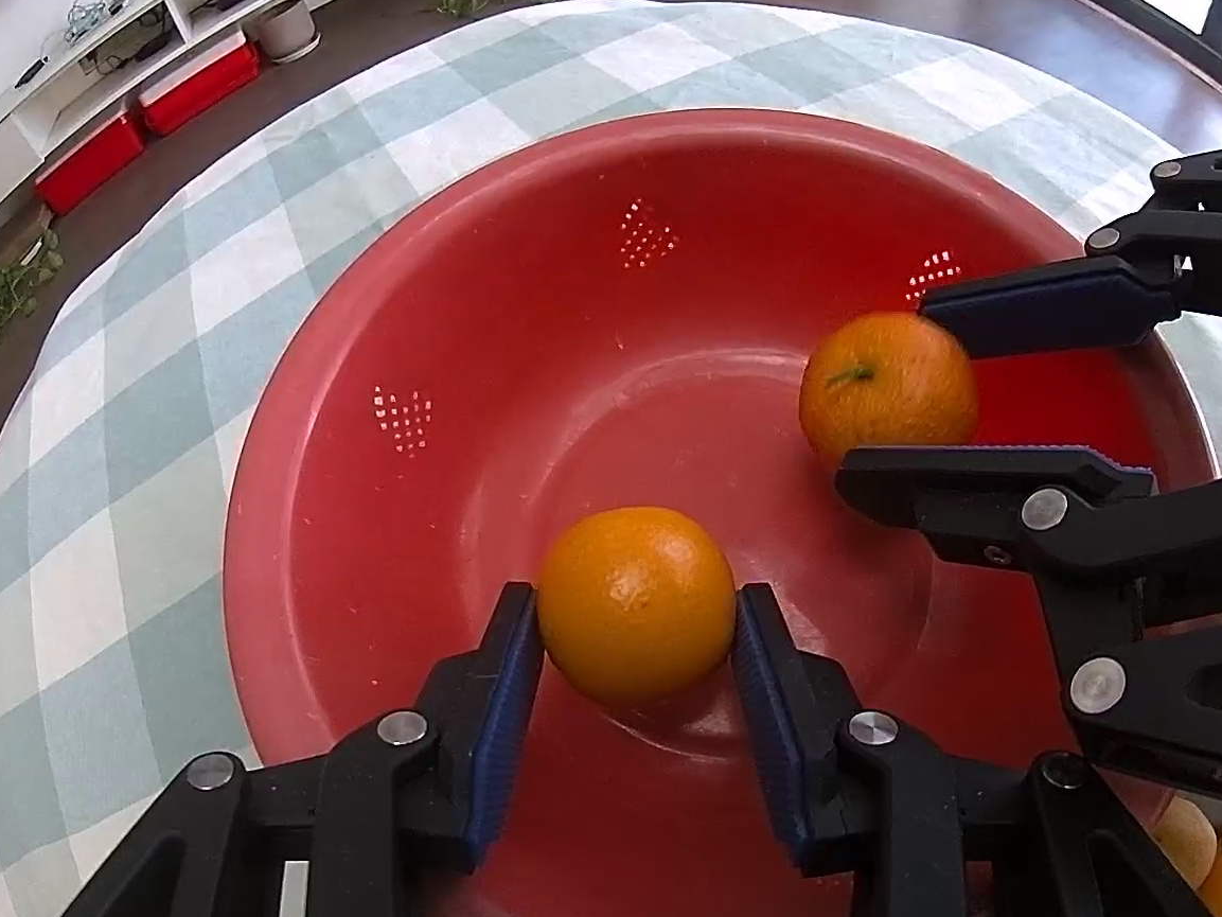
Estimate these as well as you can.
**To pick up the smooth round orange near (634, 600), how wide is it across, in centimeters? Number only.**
3.5

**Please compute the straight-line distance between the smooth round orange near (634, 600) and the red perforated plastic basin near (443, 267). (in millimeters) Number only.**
92

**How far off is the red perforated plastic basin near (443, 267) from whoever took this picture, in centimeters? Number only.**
14.8

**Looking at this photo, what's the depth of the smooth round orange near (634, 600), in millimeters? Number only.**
104

